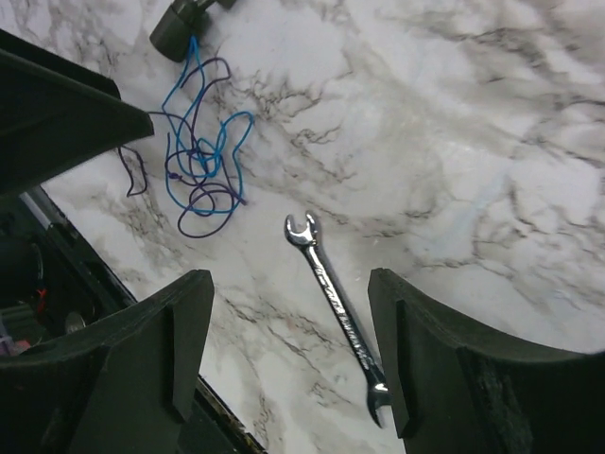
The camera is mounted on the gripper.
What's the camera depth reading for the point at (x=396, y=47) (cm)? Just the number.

22.3

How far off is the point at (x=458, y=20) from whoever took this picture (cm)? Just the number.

20.8

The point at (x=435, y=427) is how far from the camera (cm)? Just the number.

7.8

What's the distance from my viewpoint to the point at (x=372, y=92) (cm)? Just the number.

23.0

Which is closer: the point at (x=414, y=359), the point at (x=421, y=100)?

point at (x=414, y=359)

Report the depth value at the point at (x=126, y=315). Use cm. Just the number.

9.7

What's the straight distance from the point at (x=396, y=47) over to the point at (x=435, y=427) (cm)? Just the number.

21.2

